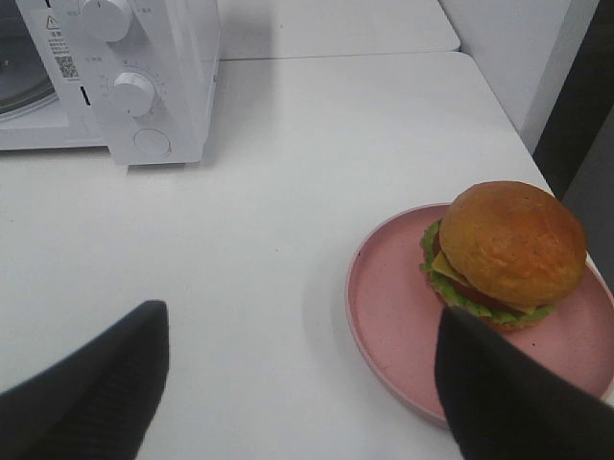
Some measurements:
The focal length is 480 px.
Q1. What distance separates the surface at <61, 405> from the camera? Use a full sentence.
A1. Looking through the camera, the surface at <61, 405> is about 72 millimetres away.

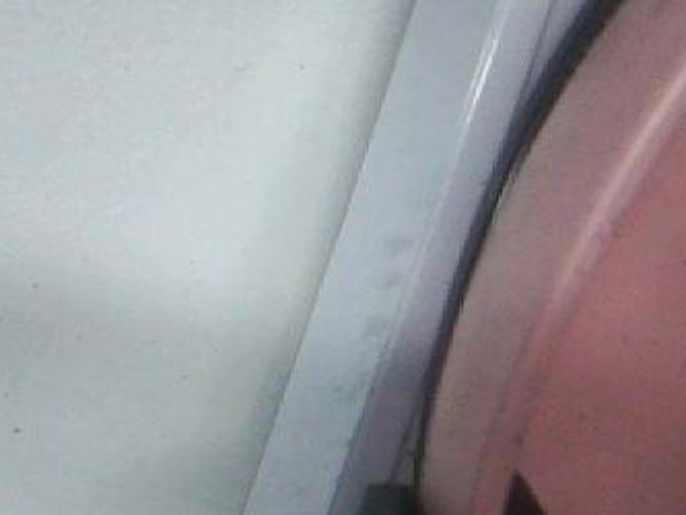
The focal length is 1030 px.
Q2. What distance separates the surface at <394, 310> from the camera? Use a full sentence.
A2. Looking through the camera, the surface at <394, 310> is about 147 millimetres away.

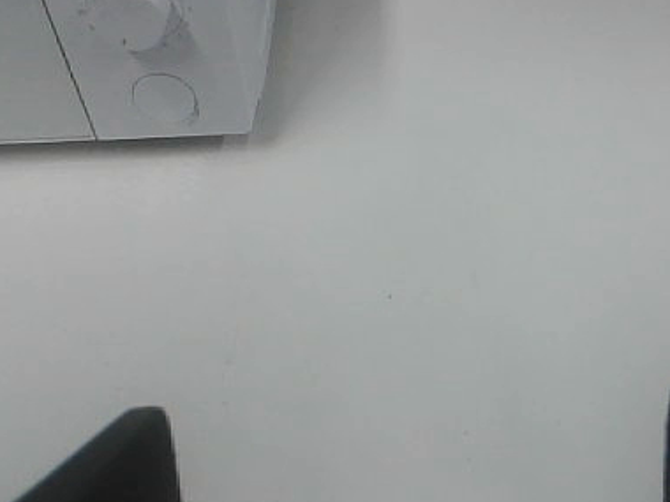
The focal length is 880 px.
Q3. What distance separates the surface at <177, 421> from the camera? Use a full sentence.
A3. Looking through the camera, the surface at <177, 421> is about 414 millimetres away.

